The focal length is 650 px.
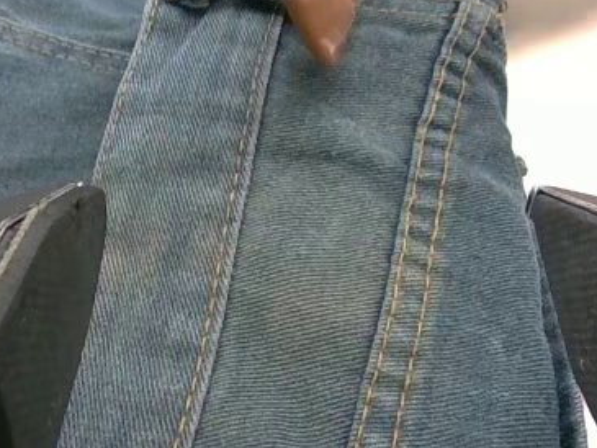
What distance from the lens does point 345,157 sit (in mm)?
210

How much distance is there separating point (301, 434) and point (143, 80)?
117 mm

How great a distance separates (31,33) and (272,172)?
0.314ft

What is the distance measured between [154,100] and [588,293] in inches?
5.83

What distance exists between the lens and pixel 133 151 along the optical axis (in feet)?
0.63

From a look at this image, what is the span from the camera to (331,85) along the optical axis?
0.22 meters

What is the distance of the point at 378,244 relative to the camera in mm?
200

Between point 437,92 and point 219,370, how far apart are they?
119 millimetres

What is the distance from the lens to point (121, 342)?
6.74 inches

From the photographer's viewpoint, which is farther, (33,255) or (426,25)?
(426,25)

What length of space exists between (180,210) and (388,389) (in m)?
0.08

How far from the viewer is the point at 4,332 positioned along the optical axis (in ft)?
0.20

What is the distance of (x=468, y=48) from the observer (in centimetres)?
23.1

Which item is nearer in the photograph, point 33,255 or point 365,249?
point 33,255

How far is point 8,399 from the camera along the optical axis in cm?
6.3

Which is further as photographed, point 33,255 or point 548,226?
point 548,226

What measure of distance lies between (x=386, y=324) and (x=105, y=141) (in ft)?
0.33

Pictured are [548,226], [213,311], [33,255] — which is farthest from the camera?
[213,311]

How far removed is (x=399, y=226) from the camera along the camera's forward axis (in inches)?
7.84

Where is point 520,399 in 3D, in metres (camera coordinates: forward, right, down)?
(0.174, 0.058, 0.046)

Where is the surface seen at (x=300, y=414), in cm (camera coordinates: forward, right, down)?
(17.1, 0.0, 5.0)

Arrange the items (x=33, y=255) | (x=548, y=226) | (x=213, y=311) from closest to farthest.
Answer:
(x=33, y=255), (x=548, y=226), (x=213, y=311)

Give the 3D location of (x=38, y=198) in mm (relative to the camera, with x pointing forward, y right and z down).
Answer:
(81, -33, -3)
